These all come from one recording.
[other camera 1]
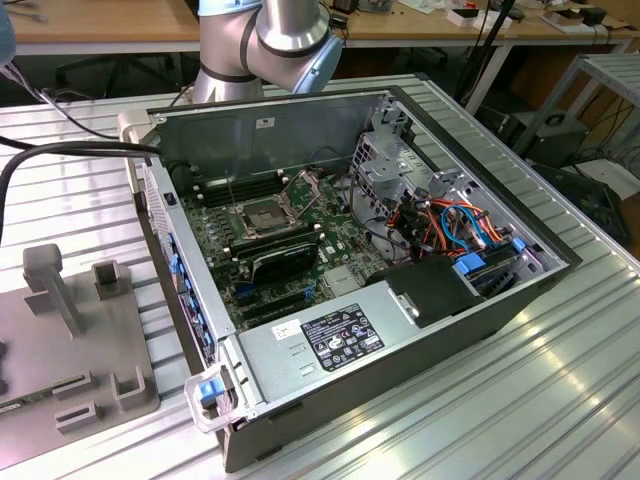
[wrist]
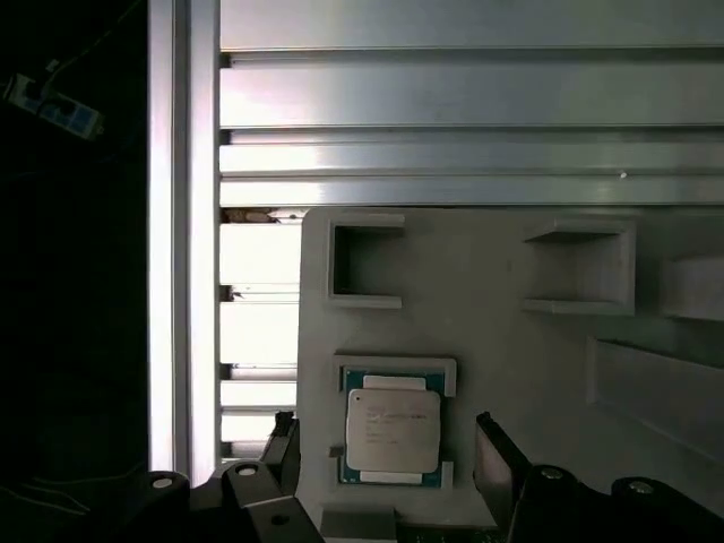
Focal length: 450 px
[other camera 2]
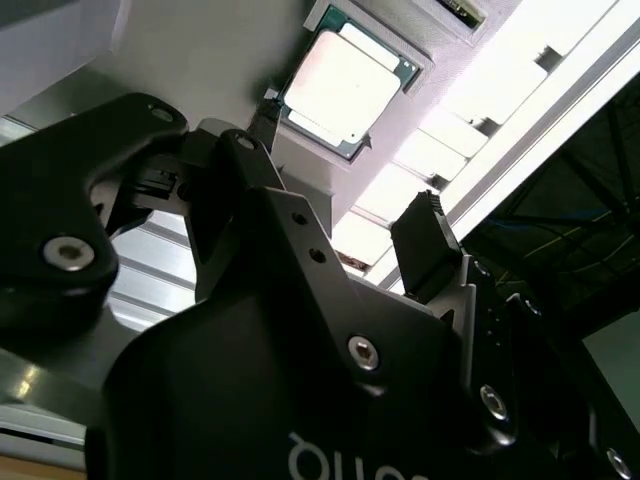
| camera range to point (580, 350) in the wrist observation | 217 mm. |
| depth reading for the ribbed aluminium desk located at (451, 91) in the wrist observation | 225 mm. |
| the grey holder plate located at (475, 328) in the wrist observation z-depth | 218 mm. |
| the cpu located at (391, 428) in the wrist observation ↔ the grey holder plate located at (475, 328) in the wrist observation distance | 62 mm. |
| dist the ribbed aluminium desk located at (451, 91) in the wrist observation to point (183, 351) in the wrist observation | 190 mm. |
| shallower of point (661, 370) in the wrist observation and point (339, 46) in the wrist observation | Point (661, 370) in the wrist observation. |
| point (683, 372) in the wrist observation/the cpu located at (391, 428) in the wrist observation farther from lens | The cpu located at (391, 428) in the wrist observation. |
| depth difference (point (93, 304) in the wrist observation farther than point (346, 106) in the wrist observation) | 814 mm. |
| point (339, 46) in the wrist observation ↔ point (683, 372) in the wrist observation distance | 207 mm. |
